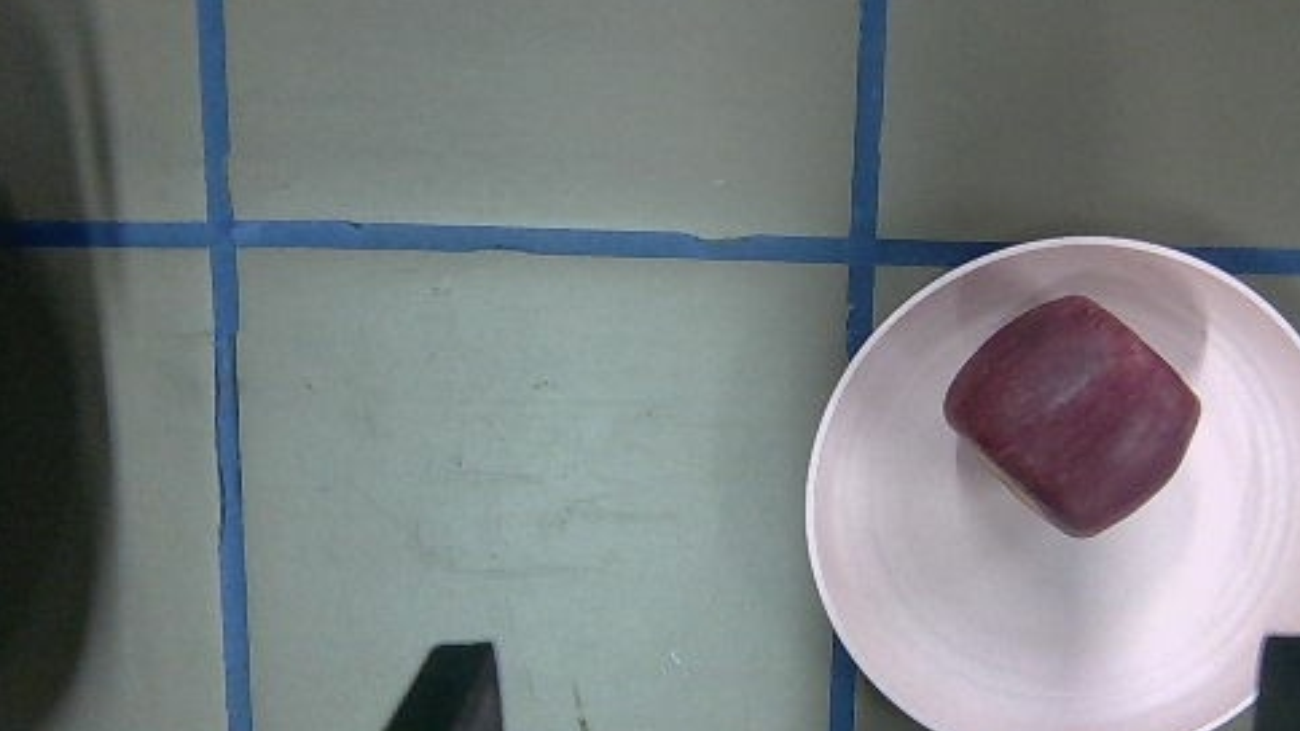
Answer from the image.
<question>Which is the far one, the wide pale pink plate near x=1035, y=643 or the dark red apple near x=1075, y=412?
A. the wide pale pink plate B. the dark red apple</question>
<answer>A</answer>
